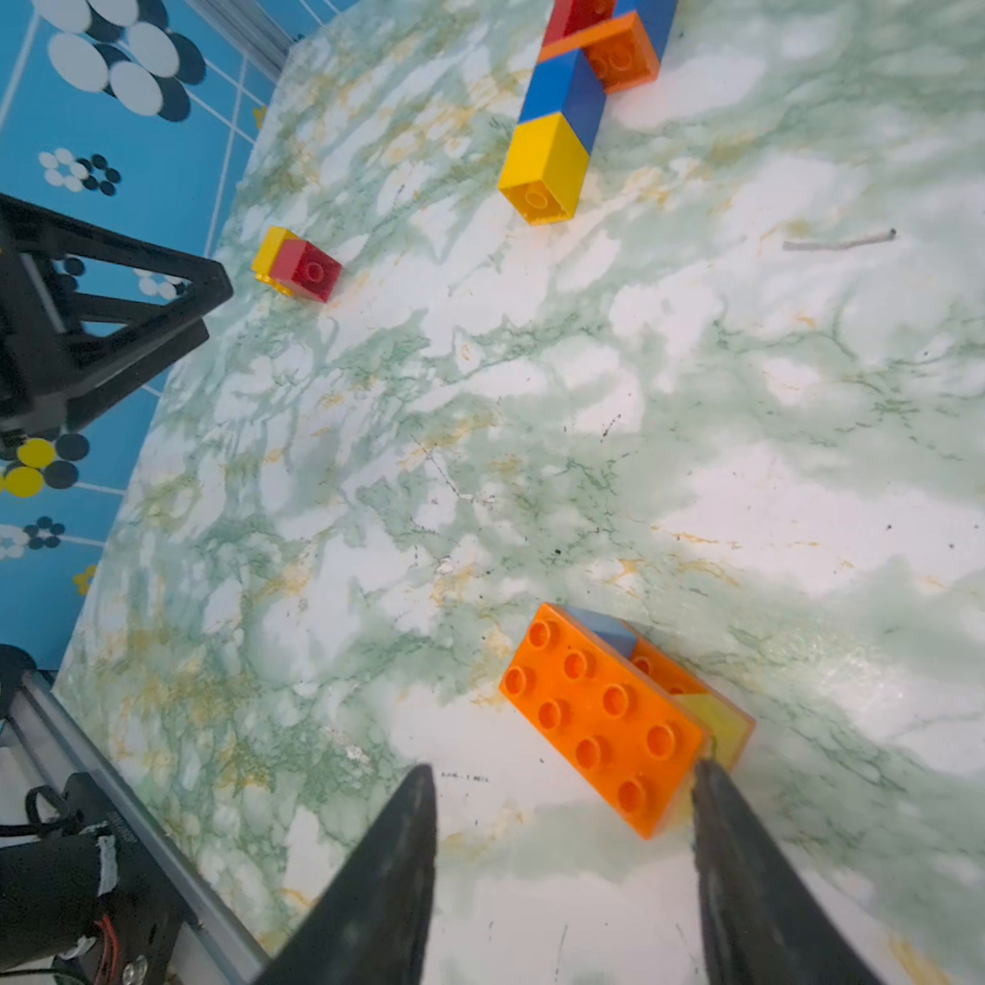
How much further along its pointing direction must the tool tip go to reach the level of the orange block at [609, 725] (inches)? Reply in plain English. 2.1 in.
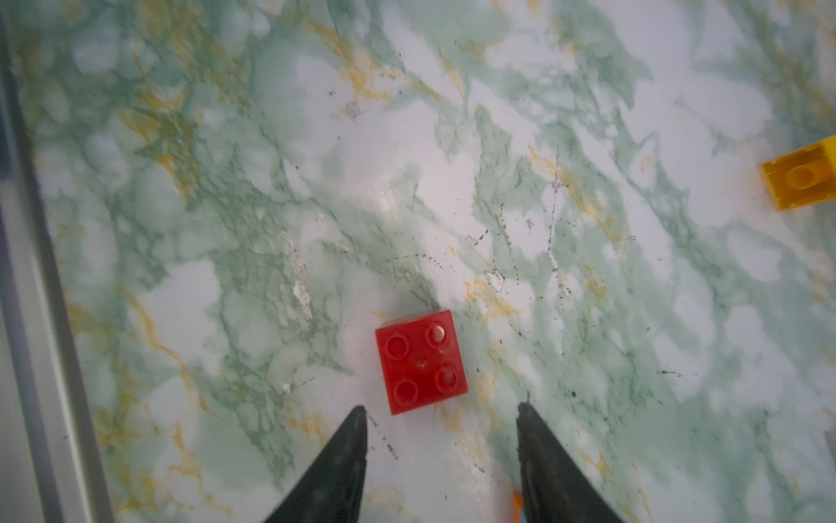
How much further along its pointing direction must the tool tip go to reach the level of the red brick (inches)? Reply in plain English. 1.0 in.
